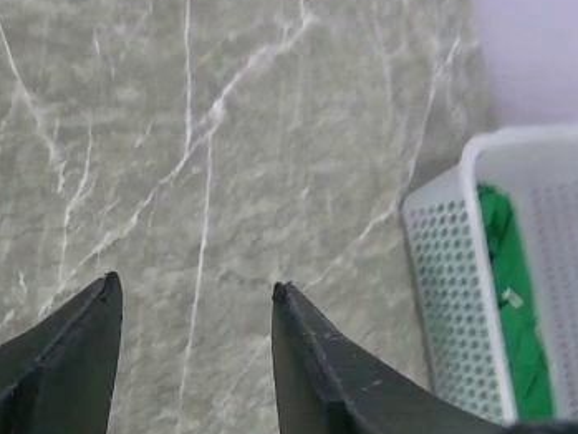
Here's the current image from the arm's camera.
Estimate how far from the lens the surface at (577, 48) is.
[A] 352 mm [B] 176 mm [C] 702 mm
[C] 702 mm
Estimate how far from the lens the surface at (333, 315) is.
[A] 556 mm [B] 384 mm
[A] 556 mm
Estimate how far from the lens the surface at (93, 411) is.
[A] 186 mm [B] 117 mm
[B] 117 mm
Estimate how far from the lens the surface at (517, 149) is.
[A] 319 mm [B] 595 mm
[B] 595 mm
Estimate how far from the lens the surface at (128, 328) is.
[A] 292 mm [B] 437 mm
[B] 437 mm
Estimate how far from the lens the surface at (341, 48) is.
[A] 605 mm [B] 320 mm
[A] 605 mm
